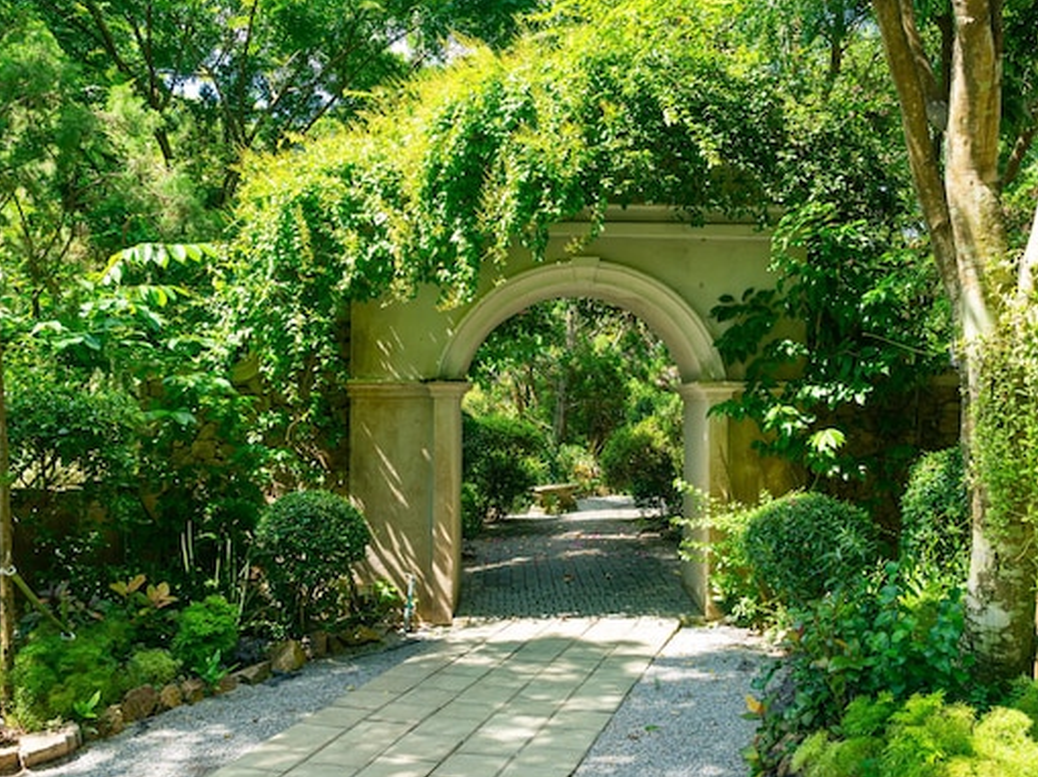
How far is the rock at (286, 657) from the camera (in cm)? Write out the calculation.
Edge pixels: (270, 657), (306, 657)
True size ~ 25.5 cm
Size in pixels = 306 - 270 = 36 px
Focal length ~ 870 px
Distance from the camera = focal length * true size / size in pixels = 870 * 25.5 / 36 = 616.2 cm
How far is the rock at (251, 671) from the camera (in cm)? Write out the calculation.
Edge pixels: (236, 679), (271, 668)
True size ~ 24.0 cm
Size in pixels = sqrt((271 - 236)**2 + (679 - 668)**2) = 37 px
Distance from the camera = focal length * true size / size in pixels = 870 * 24.0 / 37 = 564.3 cm
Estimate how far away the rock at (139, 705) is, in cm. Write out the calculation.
Edge pixels: (121, 709), (159, 697)
True size ~ 23.1 cm
Size in pixels = sqrt((159 - 121)**2 + (709 - 697)**2) = 40 px
Distance from the camera = focal length * true size / size in pixels = 870 * 23.1 / 40 = 502.4 cm
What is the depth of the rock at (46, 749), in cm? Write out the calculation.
Edge pixels: (17, 754), (81, 738)
True size ~ 33.7 cm
Size in pixels = sqrt((81 - 17)**2 + (754 - 738)**2) = 66 px
Distance from the camera = focal length * true size / size in pixels = 870 * 33.7 / 66 = 444.2 cm
